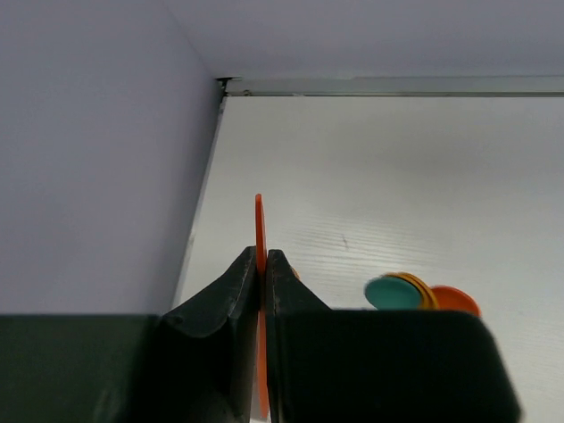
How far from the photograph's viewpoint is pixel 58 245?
0.309m

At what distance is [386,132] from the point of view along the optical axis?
1.400 ft

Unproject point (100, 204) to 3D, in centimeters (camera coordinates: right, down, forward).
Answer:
(-18.5, -0.7, 35.0)

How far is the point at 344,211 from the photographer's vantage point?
1.351 ft

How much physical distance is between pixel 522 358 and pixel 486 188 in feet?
0.559

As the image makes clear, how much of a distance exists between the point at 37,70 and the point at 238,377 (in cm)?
31.8

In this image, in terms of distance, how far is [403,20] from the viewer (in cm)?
37.1

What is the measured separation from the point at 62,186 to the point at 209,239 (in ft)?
0.602

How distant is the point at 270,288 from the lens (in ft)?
0.318

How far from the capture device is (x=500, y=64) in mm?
402

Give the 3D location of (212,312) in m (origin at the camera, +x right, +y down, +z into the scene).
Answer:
(-0.016, 0.023, 0.079)

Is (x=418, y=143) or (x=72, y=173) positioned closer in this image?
(x=72, y=173)

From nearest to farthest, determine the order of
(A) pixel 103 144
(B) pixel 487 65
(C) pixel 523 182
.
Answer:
(A) pixel 103 144, (C) pixel 523 182, (B) pixel 487 65

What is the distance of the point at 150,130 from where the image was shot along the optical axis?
0.410 meters

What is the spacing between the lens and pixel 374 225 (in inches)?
15.65

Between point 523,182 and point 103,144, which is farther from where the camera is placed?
point 523,182

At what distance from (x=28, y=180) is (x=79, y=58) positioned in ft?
0.396

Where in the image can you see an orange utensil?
(259, 219)
